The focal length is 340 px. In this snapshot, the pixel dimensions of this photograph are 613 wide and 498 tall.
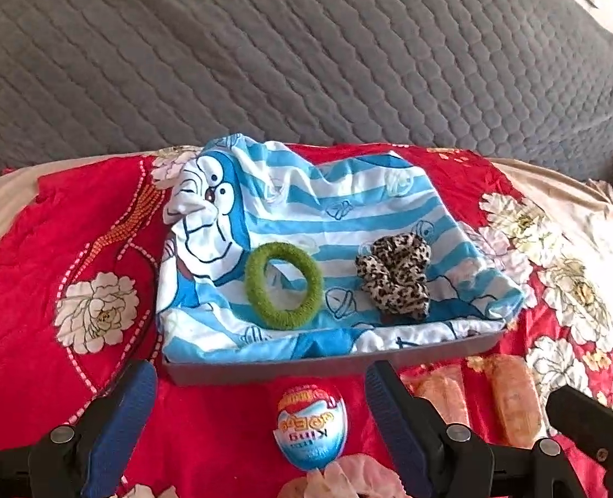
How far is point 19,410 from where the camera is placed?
180 mm

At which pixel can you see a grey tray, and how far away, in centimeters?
(324, 371), 25.4 centimeters

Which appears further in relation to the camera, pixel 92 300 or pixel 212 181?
pixel 212 181

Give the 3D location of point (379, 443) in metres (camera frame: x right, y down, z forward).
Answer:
(0.059, 0.144, 0.224)

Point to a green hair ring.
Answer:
[256,283]

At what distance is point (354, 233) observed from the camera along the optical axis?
15.68 inches

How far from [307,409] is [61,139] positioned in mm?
614

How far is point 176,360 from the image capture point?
0.718ft

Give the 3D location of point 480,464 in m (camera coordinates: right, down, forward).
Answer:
(0.043, 0.049, 0.060)

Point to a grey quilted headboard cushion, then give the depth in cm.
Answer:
[269,35], 50.5 cm

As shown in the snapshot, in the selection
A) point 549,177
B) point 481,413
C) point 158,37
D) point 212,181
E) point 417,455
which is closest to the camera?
point 417,455

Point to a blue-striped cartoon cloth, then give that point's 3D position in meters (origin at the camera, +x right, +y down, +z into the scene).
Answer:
(352, 211), at (0.056, -0.045, 0.409)

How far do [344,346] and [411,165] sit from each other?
24.2 centimetres

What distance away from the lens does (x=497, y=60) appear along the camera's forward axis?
24.14 inches

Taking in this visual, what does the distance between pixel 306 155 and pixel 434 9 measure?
0.436 metres

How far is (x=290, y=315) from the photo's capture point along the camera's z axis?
0.287 metres

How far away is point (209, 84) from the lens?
1.731 ft

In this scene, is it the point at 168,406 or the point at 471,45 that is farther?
the point at 471,45

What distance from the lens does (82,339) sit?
246mm

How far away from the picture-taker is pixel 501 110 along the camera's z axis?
68.2 cm

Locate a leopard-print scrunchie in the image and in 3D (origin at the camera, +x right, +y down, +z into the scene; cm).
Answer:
(396,277), at (8.7, 2.6, 31.9)

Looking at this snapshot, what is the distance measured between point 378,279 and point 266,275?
0.348 ft

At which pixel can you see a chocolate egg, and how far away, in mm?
(311, 426), 201 mm
